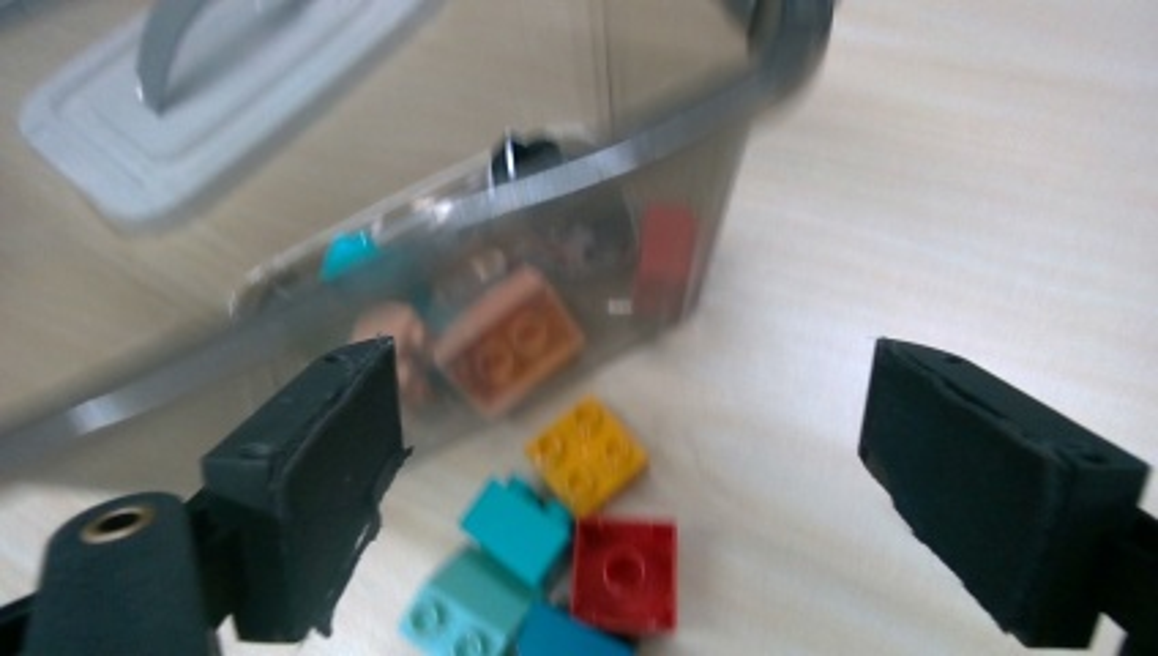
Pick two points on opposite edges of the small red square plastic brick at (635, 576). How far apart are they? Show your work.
Real size ≈ 3.1 cm
Opposite edges: (574, 576), (675, 576)
Apparent size = 675 - 574 = 101 px
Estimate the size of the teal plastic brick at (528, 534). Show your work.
Real size ≈ 3.1 cm
Opposite edges: (479, 498), (559, 556)
Apparent size = √((559 - 479)² + (556 - 498)²) = 99 px
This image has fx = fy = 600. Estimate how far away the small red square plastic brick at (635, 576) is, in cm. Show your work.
Distance = focal length · real size / apparent size = 600 · 3.1 / 101 = 18.4 cm
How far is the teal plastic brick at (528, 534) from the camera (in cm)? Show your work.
Distance = focal length · real size / apparent size = 600 · 3.1 / 99 = 18.8 cm
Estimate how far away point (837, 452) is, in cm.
21.1
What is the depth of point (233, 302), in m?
0.279
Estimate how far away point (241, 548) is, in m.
0.063
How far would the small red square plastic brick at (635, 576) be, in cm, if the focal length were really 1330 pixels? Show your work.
Distance = focal length · real size / apparent size = 1330 · 3.1 / 101 = 40.8 cm
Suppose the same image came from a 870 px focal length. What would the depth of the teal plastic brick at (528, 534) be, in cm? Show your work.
Distance = focal length · real size / apparent size = 870 · 3.1 / 99 = 27.2 cm
